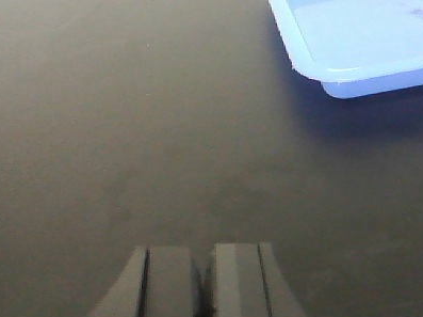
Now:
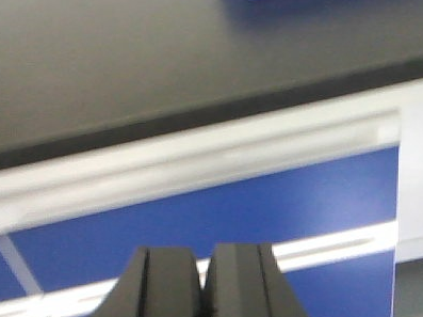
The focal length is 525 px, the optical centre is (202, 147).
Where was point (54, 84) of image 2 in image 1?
[43, 247]
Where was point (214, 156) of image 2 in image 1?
out of view
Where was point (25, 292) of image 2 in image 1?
out of view
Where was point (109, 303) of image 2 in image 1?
on the gripper
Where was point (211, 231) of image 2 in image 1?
out of view
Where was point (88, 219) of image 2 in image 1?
out of view
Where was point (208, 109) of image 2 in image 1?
out of view
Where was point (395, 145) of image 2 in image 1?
out of view
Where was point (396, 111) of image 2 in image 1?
out of view
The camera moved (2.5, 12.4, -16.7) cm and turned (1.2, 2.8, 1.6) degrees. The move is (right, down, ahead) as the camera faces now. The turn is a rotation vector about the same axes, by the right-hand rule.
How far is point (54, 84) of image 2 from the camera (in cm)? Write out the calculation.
Match in image 1: (43, 247)
Lens distortion: small
Without the rotation = (43, 247) rotated by (-1.2, -2.8, -1.6) degrees = (17, 265)
Disparity in y = 265 − 84 = 181 px
Pixels from centre = 265 − 147 = 118 px
Depth = (focal length × move down − pixels from centre × move ahead) / disparity = (525 × 12.4 − 118 × (-16.7)) / 181 = (6510 − (-1970.6)) / 181 = 8480.6 / 181 = 46.9 cm
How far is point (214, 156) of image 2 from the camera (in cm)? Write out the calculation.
Match in image 1: out of view, so can't triangulate
Estimated depth ≈ 45.3 cm
